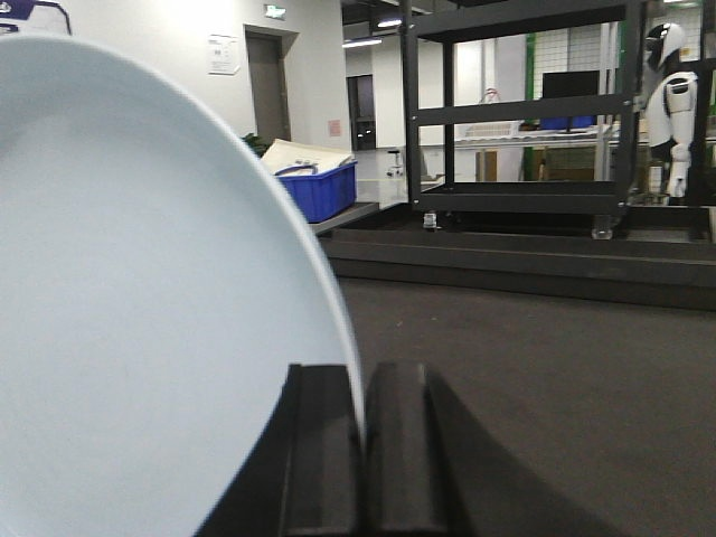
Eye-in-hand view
**Looking at this photo, what's the depth of the point at (558, 370) in cm?**
approximately 75.8 cm

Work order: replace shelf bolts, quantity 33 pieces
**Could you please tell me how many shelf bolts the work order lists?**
33 pieces

**How far back from the lens is the blue bin at (320, 191) in cm?**
approximately 180.7 cm

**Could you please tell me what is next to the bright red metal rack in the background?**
The metal rack in the background is actually black, not red, and a white and black humanoid robot appears beside it.

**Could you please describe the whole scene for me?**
A large, smooth, pale-blue rounded object fills the left side of the view, close to the camera, with dark gripper fingers at the bottom. A dark flat surface stretches away behind it. In the background are a black metal rack, a blue bin, white walls with a doorway, and a white and black humanoid robot on the right.

**10 cm — is the pale-blue plate at (145, 312) closer than that to the camera?**
no

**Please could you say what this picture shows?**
It shows a pale-blue rounded object close to the camera by dark gripper fingers, over a dark surface in a room with a black rack and a humanoid robot.

